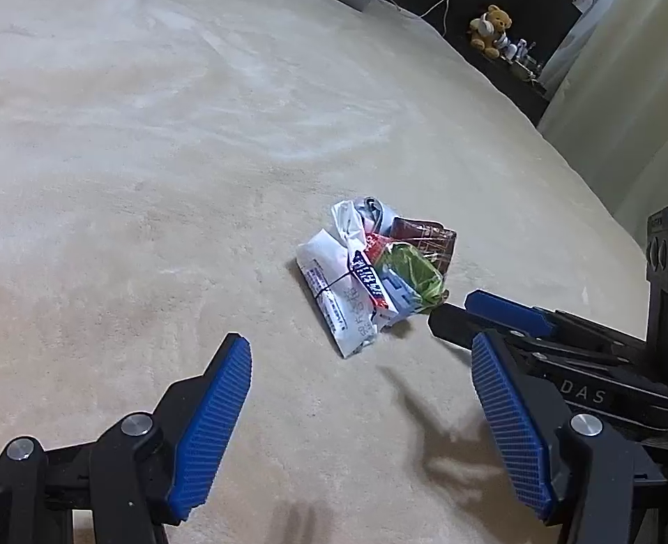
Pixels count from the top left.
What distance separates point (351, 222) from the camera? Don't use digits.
twenty-seven centimetres

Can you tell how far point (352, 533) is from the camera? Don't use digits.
seventeen centimetres

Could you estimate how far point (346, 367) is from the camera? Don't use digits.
twenty-four centimetres

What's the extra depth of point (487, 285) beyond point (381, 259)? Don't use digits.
nine centimetres

